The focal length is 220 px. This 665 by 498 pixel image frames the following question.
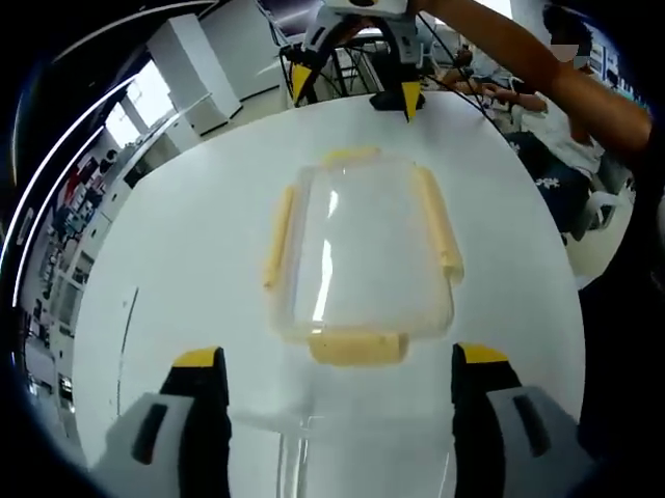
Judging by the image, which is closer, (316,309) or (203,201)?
(316,309)

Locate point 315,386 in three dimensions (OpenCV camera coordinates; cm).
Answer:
(-1.6, 10.1, 13.6)

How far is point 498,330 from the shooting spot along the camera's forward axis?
122 mm

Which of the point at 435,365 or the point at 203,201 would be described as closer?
the point at 435,365

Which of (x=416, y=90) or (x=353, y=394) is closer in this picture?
(x=353, y=394)

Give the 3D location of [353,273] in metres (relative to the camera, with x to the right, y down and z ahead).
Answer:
(0.013, 0.020, 0.174)

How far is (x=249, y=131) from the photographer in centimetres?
42.0

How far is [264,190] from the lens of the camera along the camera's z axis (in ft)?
0.884

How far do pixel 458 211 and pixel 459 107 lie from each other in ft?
0.886

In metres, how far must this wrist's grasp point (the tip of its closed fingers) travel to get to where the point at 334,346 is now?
0.025

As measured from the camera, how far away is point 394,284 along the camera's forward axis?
161 mm

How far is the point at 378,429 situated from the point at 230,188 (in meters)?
0.345

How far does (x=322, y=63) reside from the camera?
18.2 cm

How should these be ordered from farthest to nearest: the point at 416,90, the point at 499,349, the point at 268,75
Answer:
1. the point at 268,75
2. the point at 416,90
3. the point at 499,349

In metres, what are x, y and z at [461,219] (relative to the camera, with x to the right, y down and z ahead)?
(0.114, -0.026, 0.179)

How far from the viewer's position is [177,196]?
35.6 cm

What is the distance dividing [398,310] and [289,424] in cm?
12.2

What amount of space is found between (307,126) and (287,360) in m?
0.365

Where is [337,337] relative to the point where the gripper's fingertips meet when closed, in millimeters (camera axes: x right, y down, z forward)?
(2, 12, 19)

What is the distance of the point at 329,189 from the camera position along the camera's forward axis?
9.19 inches

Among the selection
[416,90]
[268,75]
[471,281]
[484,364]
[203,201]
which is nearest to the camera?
[484,364]

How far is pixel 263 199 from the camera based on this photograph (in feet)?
0.849

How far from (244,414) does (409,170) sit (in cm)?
28.7

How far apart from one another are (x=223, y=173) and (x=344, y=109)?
9.91 inches

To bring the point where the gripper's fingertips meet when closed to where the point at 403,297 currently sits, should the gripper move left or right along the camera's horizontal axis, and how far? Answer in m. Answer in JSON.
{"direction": "right", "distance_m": 0.051}

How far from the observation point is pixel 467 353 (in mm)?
81

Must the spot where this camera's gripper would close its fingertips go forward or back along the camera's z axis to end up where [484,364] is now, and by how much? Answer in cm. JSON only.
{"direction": "back", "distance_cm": 5.7}
